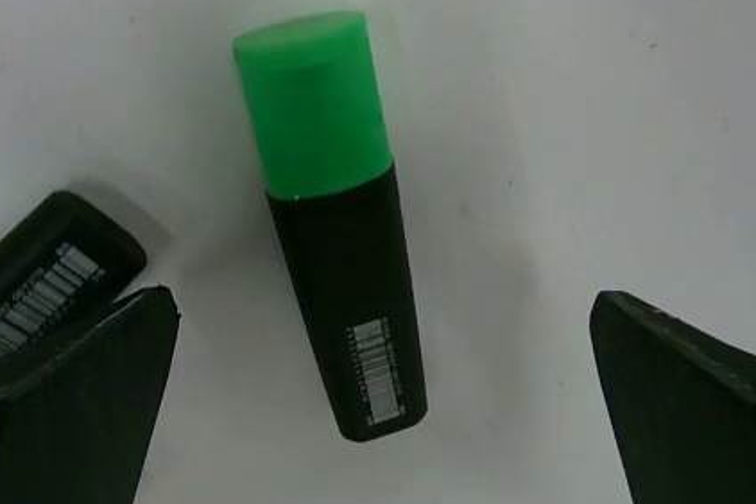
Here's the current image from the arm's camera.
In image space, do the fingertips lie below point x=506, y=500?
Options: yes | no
no

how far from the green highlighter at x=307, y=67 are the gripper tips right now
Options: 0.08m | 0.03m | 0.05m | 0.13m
0.05m

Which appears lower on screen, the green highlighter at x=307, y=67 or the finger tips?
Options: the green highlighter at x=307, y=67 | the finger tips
the finger tips

